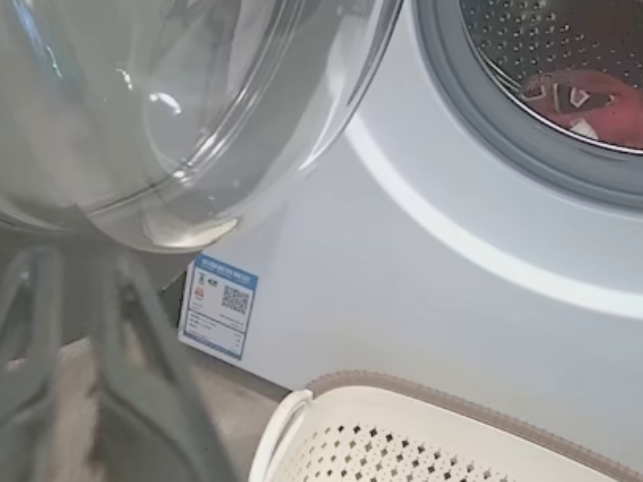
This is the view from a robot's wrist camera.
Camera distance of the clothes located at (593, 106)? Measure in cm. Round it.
Depth: 76 centimetres.
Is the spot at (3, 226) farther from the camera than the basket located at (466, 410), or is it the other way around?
I'd go with the basket located at (466, 410).
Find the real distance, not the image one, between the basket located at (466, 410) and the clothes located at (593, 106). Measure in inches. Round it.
The distance is about 12 inches.
